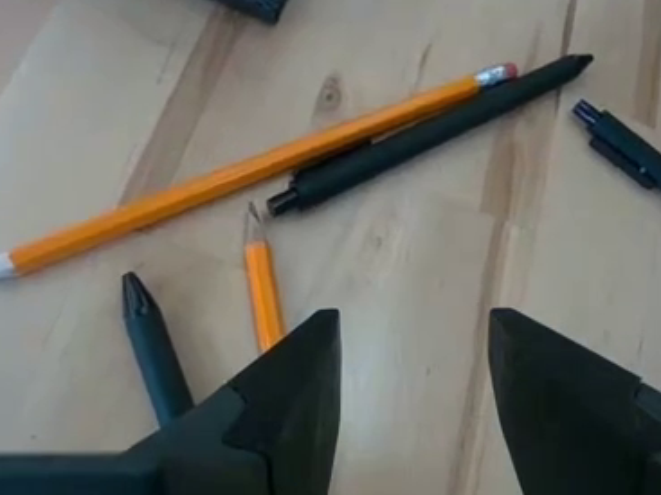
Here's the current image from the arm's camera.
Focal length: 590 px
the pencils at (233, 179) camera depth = 175 mm
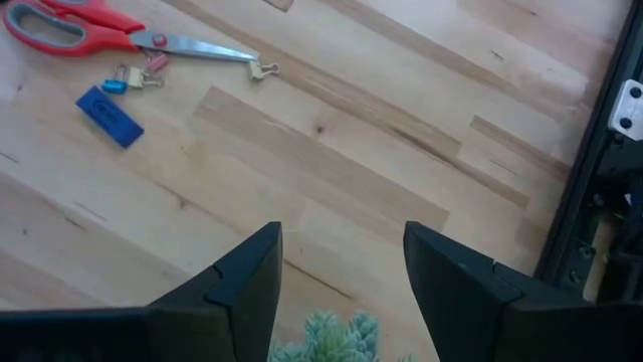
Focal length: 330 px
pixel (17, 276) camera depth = 227 mm
